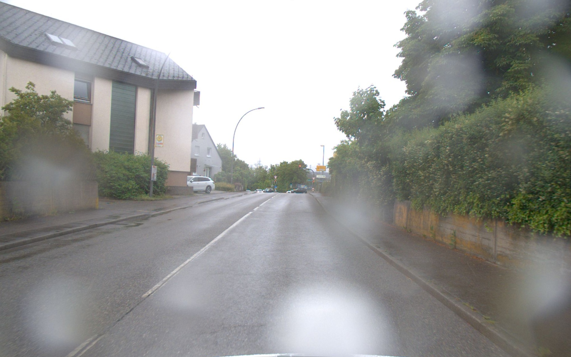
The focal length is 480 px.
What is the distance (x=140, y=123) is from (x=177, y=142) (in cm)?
492

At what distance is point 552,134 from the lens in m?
6.68

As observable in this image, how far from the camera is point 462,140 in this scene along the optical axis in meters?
9.88

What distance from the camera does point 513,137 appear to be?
7.72 m

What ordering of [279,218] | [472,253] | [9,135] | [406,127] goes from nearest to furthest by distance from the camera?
[472,253] → [9,135] → [406,127] → [279,218]

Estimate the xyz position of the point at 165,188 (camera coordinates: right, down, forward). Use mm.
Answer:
(-7869, 626, 31559)

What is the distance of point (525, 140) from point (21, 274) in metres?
8.04

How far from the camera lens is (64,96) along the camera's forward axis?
29.0 meters

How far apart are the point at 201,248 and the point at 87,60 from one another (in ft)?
78.7

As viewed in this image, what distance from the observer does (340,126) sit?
19.7 meters

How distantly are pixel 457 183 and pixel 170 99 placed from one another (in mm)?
30315

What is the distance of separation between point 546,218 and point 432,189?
5.54 metres

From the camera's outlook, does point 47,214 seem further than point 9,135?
Yes

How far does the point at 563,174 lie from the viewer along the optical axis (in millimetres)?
6542

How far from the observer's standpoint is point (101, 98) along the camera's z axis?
31020mm

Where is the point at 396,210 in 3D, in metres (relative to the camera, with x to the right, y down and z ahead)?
(3.71, 1.01, 15.95)

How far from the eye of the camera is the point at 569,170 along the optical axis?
6.41m

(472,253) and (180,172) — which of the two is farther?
(180,172)

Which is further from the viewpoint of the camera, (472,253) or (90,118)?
(90,118)

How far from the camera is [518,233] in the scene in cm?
801

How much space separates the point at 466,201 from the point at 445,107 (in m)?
6.05

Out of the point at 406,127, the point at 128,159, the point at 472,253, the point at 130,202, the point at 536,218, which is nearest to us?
the point at 536,218

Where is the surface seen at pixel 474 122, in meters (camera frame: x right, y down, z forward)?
(3.68, -1.04, 9.31)
